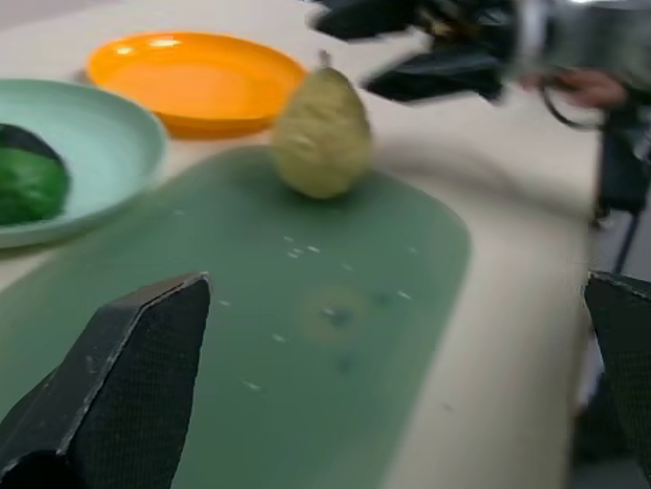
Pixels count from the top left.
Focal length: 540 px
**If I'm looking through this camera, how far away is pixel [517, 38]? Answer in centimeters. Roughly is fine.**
32

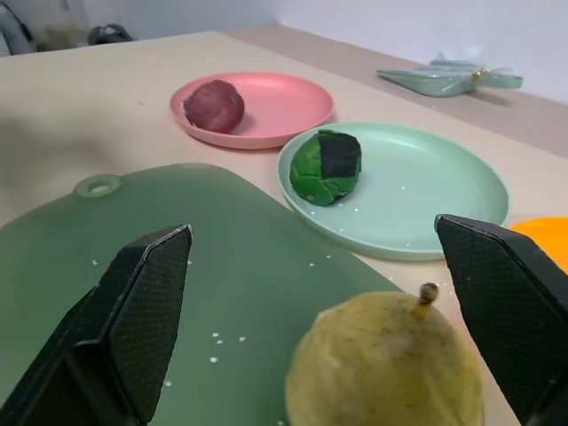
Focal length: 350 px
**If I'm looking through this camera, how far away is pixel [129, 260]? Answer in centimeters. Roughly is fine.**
7

